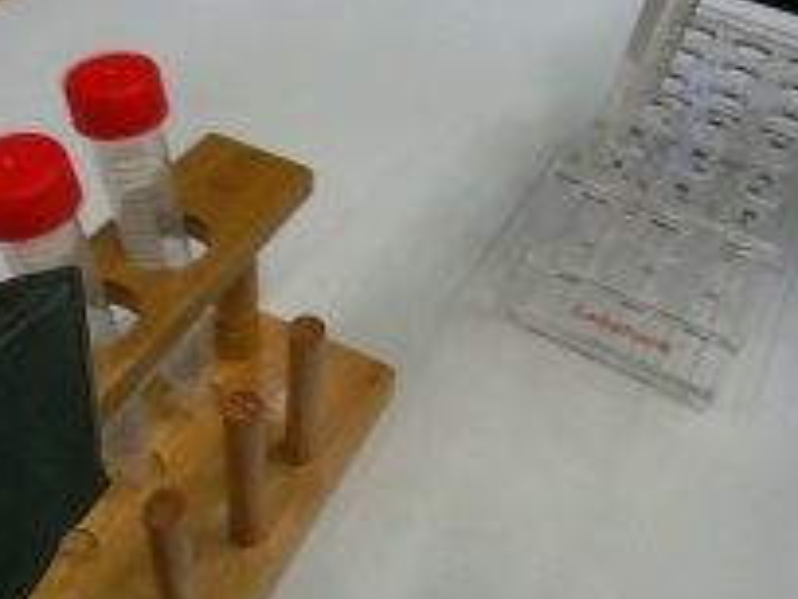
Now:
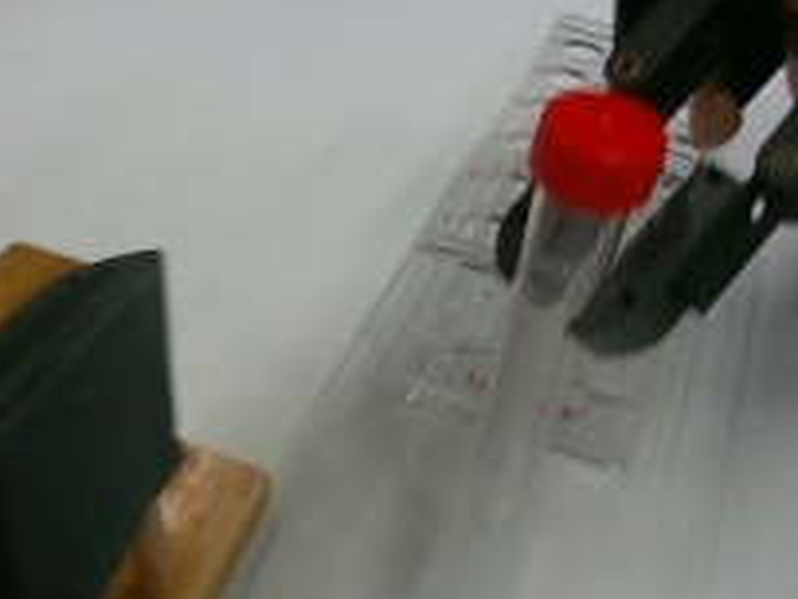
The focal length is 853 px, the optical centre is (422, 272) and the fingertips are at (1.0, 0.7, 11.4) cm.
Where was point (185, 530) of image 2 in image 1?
[322, 405]
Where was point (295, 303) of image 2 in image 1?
[419, 232]
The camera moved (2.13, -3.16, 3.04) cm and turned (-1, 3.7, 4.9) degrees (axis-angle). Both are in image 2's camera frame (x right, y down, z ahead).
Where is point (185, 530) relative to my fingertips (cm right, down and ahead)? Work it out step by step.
In image 1: (322, 405)
Lens distortion: small
Corrected for the turn = (322, 405) rotated by (1, -3.7, -4.9) degrees = (277, 401)
Disparity in y = 401 − 530 = -129 px
Pixels from centre = 401 − 272 = 129 px
Depth = (focal length × move down − pixels from centre × move ahead) / disparity = (853 × (-3.16) − 129 × 3.04) / (-129) = (-2695.48 − 392.16) / (-129) = -3087.64 / (-129) = 23.9 cm
Right of the camera = (x − centre x) × depth / focal length = (185 − 422) × 23.9 / 853 = -6.6 cm
Down from the camera = (y − centre y) × depth / focal length = (530 − 272) × 23.9 / 853 = 7.2 cm
Offset = (right, down, depth) − fingertips = (-6.6, 7.2, 23.9) − (1.0, 0.7, 11.4) = (-7.6, 6.5, 12.5) cm
Between the fingers? no
